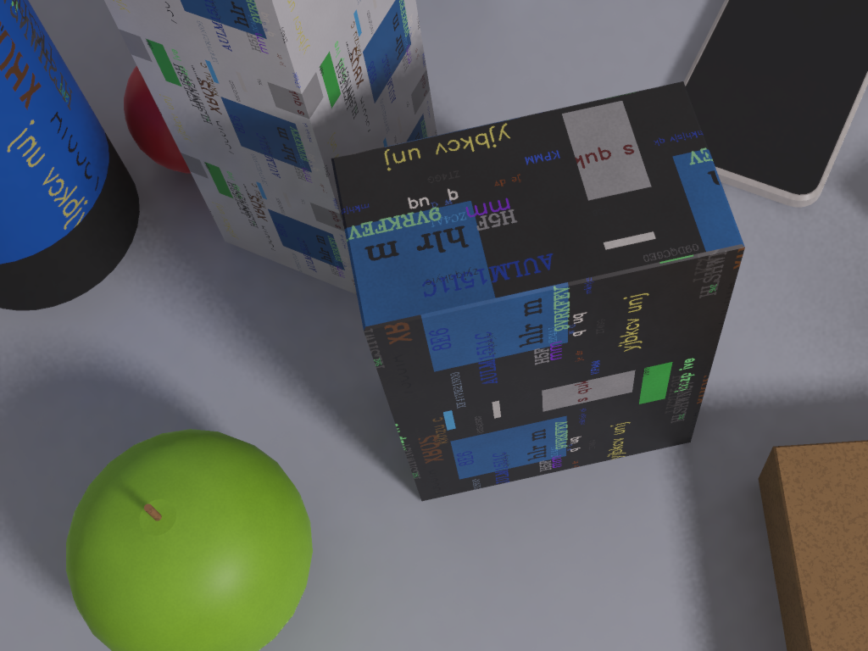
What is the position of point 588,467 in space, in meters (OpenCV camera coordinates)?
(0.059, 0.054, 0.449)

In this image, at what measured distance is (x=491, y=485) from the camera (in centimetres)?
44.8

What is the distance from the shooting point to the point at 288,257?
0.491 metres

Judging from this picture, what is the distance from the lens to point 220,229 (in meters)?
0.500

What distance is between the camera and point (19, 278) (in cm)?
48.0

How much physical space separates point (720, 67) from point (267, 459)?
0.268 metres

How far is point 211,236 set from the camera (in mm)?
512

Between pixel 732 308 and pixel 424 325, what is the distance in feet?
0.645

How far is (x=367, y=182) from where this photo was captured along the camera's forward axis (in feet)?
1.105

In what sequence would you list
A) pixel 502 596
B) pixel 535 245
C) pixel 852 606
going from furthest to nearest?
pixel 502 596 → pixel 852 606 → pixel 535 245

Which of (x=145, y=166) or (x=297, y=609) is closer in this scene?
(x=297, y=609)

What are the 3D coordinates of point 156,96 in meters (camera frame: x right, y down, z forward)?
(-0.099, -0.082, 0.417)

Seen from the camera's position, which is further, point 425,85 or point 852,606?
point 425,85

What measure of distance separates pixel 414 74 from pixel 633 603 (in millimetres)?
213

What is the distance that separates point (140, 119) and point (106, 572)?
0.659 ft

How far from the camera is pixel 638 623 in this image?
16.60 inches

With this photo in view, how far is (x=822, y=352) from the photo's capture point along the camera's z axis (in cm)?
46.1

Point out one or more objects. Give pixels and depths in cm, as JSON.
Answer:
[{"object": "box", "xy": [542, 286], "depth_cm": 31.6}]
